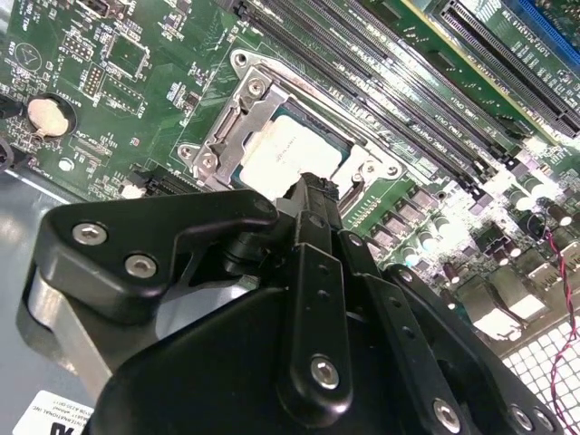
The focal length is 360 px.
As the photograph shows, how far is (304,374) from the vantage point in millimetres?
61

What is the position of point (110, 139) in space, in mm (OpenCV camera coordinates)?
(-94, -41, 189)

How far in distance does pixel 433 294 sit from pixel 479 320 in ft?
0.378

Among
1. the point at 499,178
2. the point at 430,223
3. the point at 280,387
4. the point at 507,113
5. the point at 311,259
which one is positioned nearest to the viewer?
the point at 280,387

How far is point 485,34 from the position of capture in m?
0.146

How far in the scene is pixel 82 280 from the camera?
0.065 metres

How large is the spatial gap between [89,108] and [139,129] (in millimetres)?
26

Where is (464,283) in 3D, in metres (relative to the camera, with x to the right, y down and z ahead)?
(0.111, 0.043, 0.226)

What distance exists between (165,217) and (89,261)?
23 mm

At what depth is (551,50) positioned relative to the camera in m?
0.157

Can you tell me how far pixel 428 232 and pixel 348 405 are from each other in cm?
16.4

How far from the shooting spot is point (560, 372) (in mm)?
179

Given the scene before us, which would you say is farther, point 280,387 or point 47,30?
point 47,30

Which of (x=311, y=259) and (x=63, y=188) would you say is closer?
(x=311, y=259)

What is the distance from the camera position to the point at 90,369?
6.4 cm

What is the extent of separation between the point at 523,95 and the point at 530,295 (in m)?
0.106

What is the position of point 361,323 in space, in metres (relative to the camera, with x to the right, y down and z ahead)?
(0.018, 0.027, 0.090)

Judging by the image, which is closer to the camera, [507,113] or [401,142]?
[507,113]

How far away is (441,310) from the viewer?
0.105 meters

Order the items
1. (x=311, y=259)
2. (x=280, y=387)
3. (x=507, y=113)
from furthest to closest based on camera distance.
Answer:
(x=507, y=113) > (x=311, y=259) > (x=280, y=387)

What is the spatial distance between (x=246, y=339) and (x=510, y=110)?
0.140m

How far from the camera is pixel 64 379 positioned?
141 millimetres

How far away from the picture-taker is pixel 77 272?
0.065 meters
